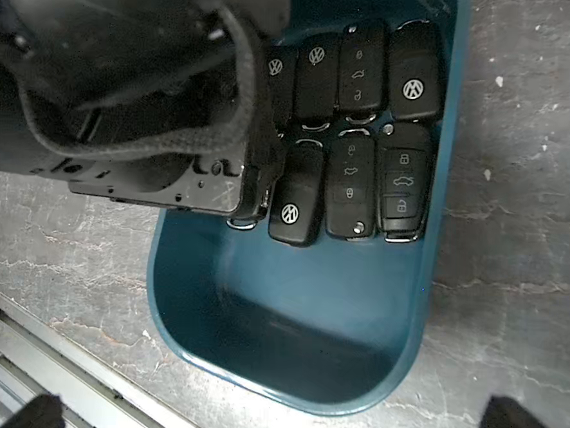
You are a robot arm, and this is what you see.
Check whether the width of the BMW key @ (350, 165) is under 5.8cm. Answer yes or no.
Yes.
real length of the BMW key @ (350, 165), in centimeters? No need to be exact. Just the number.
7
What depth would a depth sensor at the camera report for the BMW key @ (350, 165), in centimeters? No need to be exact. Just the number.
28
